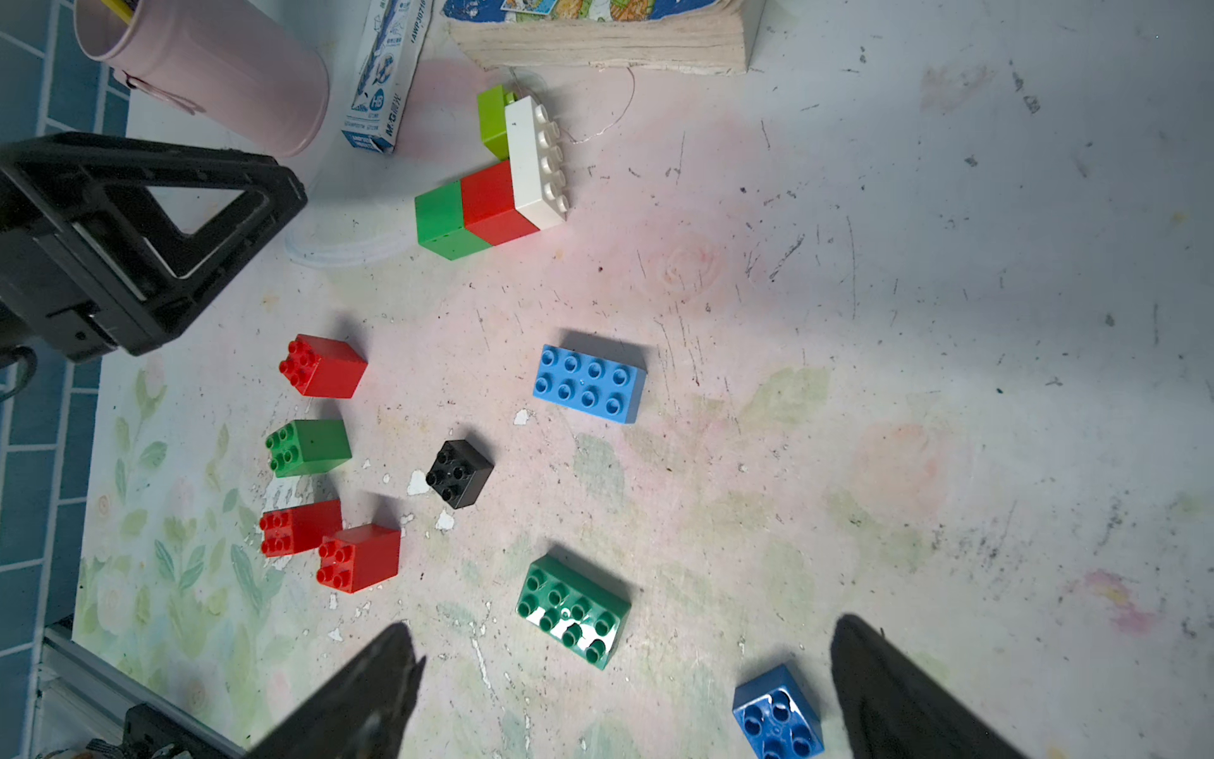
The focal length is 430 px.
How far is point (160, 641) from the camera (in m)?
0.432
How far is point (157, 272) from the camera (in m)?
0.166
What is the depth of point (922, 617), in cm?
20.9
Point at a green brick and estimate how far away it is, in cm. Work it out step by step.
Position in the image: (566, 604)
Edges: (525, 583), (617, 637)
Size in pixels = √((617 - 525)² + (637 - 583)²) = 107 px
Actual size ≈ 6.3 cm
Distance = focal length · actual size / size in pixels = 430 · 6.3 / 107 = 25.3 cm
